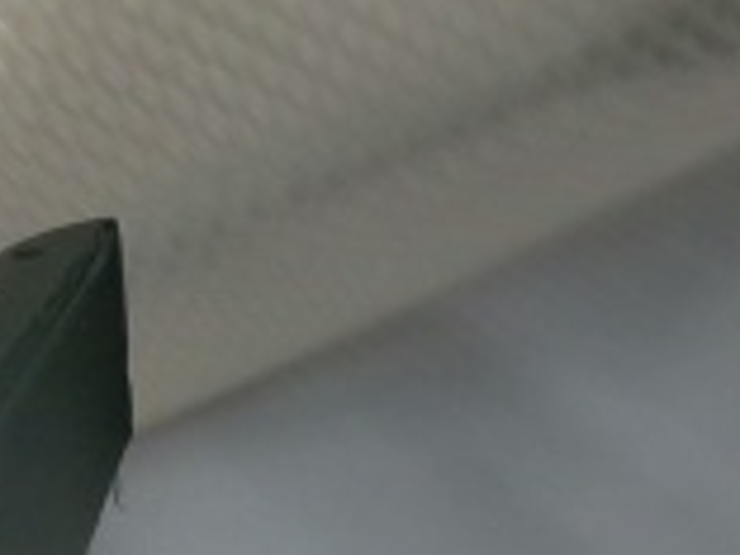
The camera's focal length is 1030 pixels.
range to the spot at pixel [120, 106]	132 millimetres
larger camera distance the spot at pixel [377, 372] or the spot at pixel [26, 272]	the spot at pixel [377, 372]
the spot at pixel [732, 528] distance from viewpoint	157 millimetres
